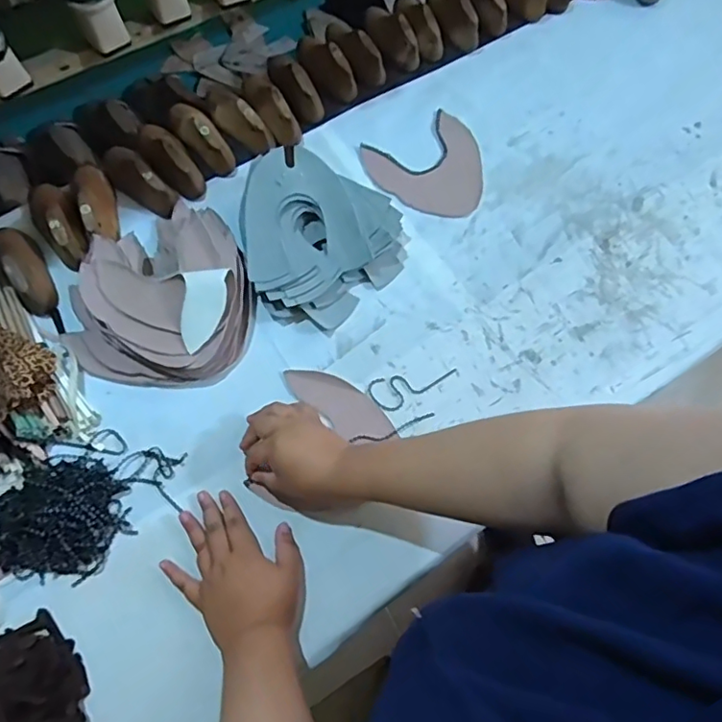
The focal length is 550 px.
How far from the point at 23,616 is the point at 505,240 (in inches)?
28.13

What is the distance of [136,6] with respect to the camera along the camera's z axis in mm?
724

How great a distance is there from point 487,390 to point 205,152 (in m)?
0.492

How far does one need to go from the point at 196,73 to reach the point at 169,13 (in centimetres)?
31.2

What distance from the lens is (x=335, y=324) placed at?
2.301ft

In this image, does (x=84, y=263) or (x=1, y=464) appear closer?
(x=1, y=464)

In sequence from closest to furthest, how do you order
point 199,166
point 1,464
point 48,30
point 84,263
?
1. point 1,464
2. point 84,263
3. point 199,166
4. point 48,30

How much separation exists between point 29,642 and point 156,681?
0.430 ft

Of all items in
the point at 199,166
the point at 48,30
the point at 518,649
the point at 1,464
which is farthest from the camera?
the point at 48,30

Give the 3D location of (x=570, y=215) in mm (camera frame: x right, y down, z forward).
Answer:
(294, -204, 775)

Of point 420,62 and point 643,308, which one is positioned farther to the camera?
point 420,62

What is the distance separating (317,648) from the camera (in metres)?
0.564

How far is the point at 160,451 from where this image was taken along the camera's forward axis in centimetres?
64.1

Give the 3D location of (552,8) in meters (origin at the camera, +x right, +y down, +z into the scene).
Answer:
(0.310, -0.572, 0.897)

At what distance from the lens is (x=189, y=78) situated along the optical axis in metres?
1.006

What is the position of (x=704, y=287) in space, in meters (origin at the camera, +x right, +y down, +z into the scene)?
(0.455, -0.097, 0.734)

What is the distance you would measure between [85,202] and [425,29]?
1.800ft

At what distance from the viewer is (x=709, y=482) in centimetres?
26.7

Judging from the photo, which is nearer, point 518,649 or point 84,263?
point 518,649

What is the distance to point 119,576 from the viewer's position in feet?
1.955

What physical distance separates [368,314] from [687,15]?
2.506 feet

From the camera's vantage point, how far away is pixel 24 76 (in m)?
0.670

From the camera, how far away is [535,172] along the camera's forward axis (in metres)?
0.803
